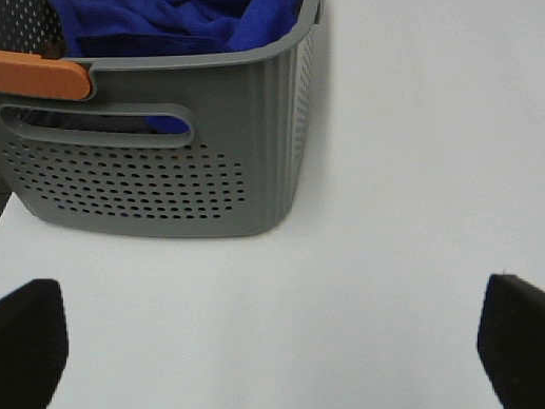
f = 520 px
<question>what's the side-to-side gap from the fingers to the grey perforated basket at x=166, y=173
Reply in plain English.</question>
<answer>The TCP must translate sideways to align with the grey perforated basket at x=166, y=173, by 7.0 centimeters to the left.</answer>
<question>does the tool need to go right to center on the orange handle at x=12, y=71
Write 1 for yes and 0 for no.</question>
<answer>0</answer>
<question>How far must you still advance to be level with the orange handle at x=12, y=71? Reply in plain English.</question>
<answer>Depth-wise, along the approach, the orange handle at x=12, y=71 lies in front of the fingers by 18.6 centimeters.</answer>
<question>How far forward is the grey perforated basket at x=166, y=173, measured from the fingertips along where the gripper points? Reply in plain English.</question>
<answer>For the fingertips to be even with the grey perforated basket at x=166, y=173, the arm must advance 23.3 centimeters.</answer>
